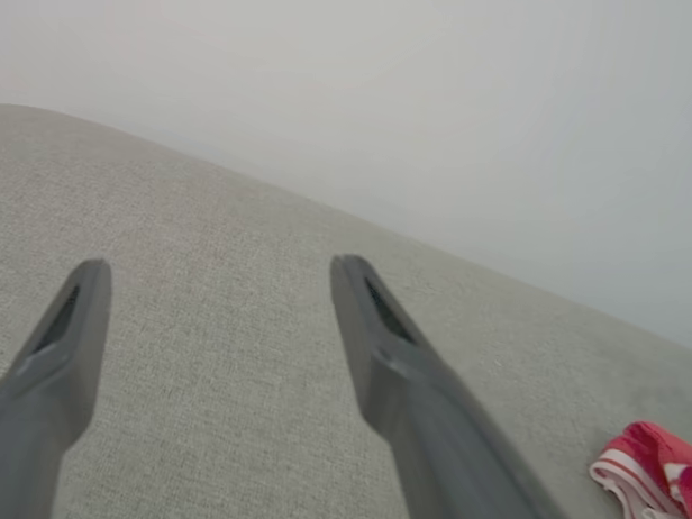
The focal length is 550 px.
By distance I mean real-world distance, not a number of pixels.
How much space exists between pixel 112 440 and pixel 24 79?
0.536 m

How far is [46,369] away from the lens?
7.3 cm

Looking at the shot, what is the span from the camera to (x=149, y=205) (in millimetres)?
378

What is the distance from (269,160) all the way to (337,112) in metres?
0.097

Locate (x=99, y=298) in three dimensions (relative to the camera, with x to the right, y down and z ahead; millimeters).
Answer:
(-41, 7, 88)

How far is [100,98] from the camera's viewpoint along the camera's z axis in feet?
1.947

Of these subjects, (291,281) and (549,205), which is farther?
(549,205)

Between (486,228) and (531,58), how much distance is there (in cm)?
20.0

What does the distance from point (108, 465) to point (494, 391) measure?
0.226 m

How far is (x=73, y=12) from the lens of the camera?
1.781 ft

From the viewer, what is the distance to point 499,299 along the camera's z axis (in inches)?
18.52

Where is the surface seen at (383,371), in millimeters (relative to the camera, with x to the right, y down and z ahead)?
(5, 15, 82)

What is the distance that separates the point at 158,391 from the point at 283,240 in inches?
6.85

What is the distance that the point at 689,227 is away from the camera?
2.342 feet

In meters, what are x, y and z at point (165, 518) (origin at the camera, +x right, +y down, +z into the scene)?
(-0.069, 0.100, 0.215)

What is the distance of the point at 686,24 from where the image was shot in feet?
1.931

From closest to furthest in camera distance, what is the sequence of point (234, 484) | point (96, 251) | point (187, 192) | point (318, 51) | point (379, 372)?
point (379, 372)
point (234, 484)
point (96, 251)
point (187, 192)
point (318, 51)

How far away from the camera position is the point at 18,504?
0.195 feet

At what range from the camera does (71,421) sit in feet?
0.247

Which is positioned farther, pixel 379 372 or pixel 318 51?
pixel 318 51

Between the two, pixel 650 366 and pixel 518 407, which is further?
pixel 650 366

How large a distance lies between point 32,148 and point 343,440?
0.314 meters

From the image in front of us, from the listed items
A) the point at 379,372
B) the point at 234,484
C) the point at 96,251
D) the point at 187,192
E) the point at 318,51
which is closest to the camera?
the point at 379,372
